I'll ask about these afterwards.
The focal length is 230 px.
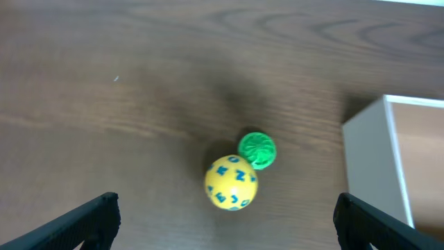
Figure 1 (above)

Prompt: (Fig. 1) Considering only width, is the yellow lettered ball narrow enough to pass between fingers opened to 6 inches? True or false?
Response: true

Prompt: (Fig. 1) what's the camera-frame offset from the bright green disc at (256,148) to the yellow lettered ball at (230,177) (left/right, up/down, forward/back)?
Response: 1.5 inches to the left, 1.1 inches down, 2.0 inches back

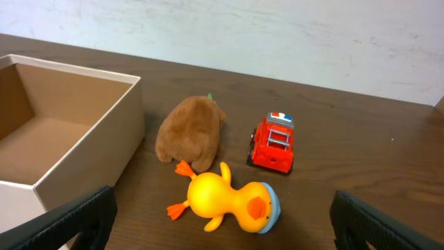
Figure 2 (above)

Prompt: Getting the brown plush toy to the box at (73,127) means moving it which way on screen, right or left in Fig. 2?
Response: left

